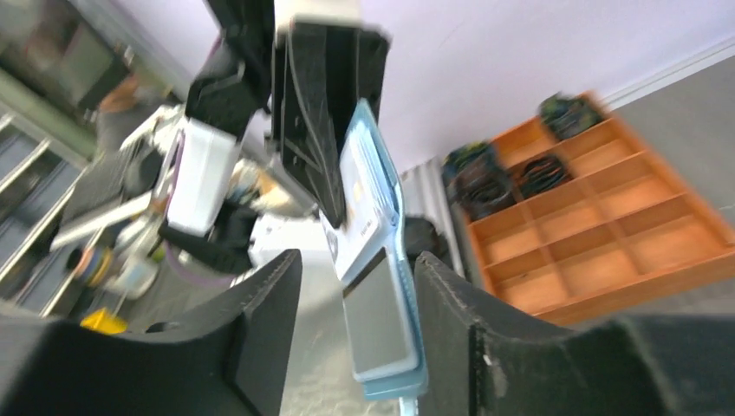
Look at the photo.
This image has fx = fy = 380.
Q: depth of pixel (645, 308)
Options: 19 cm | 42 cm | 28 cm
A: 42 cm
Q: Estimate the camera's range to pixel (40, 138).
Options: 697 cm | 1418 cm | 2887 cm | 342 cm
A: 342 cm
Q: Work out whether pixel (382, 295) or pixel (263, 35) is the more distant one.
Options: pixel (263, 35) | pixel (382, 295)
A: pixel (263, 35)
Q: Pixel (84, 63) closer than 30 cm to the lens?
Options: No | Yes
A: No
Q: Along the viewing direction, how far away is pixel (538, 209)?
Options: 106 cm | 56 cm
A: 56 cm
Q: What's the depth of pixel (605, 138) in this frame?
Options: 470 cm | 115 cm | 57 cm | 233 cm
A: 57 cm
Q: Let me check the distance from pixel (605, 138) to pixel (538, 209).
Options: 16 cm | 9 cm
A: 16 cm
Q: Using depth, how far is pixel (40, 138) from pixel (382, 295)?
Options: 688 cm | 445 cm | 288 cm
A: 445 cm
